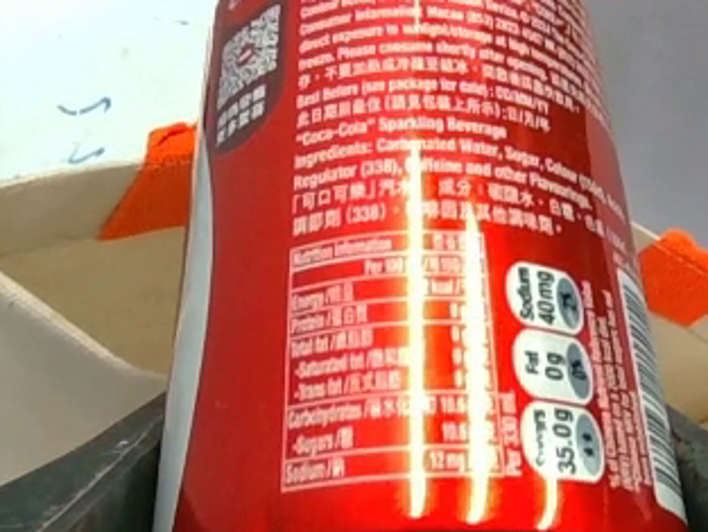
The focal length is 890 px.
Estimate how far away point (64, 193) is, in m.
0.204
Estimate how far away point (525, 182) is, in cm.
10.8
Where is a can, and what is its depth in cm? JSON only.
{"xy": [419, 503], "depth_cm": 8.3}
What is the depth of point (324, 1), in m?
0.123
